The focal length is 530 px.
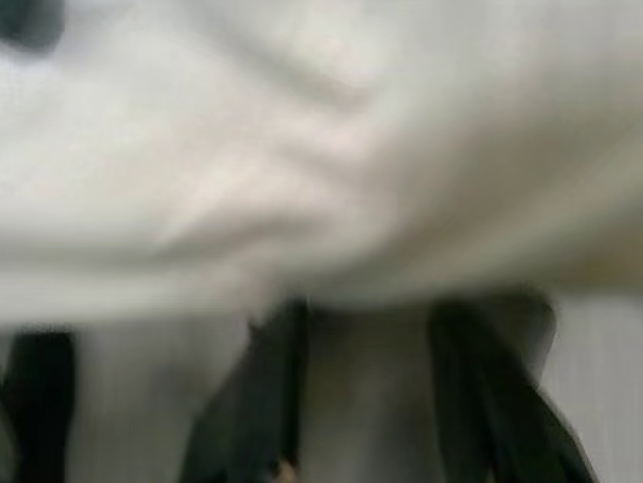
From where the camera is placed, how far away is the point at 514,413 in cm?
7.3

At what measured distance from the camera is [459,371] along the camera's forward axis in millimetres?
84

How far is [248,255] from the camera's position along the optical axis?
0.291 feet

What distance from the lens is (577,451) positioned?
7.3cm

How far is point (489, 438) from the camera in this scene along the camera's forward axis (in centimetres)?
7.2

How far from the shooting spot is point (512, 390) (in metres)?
0.08
